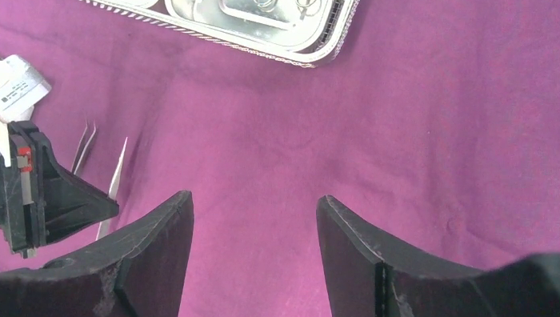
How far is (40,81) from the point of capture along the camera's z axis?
0.796 feet

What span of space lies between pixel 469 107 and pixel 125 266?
31.8 centimetres

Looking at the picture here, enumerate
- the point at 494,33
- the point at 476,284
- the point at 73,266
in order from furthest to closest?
the point at 494,33
the point at 73,266
the point at 476,284

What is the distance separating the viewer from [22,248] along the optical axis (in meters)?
0.263

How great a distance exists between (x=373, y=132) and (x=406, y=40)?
8.9 centimetres

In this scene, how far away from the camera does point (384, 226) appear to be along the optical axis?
32.6 cm

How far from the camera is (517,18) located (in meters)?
0.305

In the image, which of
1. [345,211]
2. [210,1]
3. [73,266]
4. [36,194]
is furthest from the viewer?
[210,1]

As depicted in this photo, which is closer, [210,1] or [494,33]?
[494,33]

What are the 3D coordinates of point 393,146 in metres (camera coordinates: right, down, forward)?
(0.104, -0.011, 0.325)

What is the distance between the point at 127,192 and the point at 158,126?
86 mm

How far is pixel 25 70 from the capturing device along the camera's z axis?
0.762 feet

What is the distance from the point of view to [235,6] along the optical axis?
0.357 m

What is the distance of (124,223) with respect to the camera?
389mm

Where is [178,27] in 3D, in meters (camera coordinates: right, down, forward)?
(-0.101, -0.129, 0.335)

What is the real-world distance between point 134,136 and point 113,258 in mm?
338

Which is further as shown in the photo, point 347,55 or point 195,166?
point 195,166

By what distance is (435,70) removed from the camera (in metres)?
0.318

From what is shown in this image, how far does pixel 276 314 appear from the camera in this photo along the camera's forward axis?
348mm

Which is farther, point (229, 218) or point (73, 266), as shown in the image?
point (229, 218)

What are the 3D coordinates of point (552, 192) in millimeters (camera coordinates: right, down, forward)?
(226, 28, 298)

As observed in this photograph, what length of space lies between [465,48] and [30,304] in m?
0.353

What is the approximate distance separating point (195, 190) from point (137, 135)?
9.5cm
